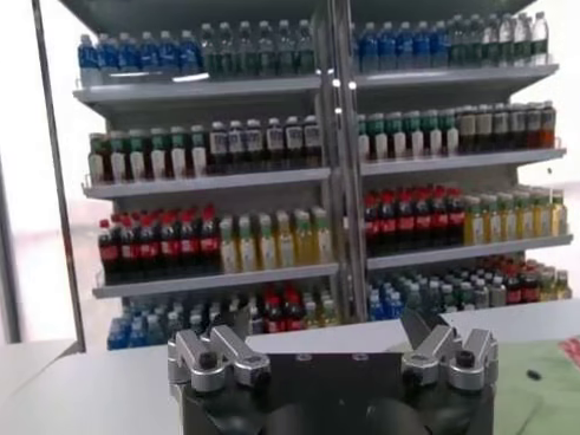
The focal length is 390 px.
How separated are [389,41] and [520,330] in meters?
1.261

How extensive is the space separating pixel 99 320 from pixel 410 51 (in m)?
1.752

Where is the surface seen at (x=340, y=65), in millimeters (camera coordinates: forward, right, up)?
(1327, 174, 516)

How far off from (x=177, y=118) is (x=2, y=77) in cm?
103.4

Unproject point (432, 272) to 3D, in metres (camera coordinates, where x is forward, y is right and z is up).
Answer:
(1.748, 0.651, -0.249)

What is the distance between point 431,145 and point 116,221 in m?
1.250

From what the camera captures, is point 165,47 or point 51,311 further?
point 51,311

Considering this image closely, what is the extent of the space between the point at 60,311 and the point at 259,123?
152.5cm

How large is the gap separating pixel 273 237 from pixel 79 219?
0.976 m

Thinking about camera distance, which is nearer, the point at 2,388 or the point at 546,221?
the point at 2,388

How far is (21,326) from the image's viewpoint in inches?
81.75

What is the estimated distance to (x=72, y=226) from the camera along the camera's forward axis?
5.998 ft

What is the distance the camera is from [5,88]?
1978 millimetres

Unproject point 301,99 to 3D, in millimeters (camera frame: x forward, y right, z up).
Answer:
(1632, 51, 490)

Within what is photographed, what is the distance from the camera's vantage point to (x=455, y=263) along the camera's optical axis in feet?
5.779

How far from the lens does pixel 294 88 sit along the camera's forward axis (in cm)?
145.2

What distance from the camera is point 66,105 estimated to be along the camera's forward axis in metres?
1.790

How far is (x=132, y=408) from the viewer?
0.462 metres

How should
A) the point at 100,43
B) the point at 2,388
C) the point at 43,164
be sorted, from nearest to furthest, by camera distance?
the point at 2,388, the point at 100,43, the point at 43,164

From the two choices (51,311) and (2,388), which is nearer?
(2,388)

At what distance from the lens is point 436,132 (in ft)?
4.976

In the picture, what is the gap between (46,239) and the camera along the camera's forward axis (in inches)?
81.03

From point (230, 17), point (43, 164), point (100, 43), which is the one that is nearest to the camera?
point (100, 43)
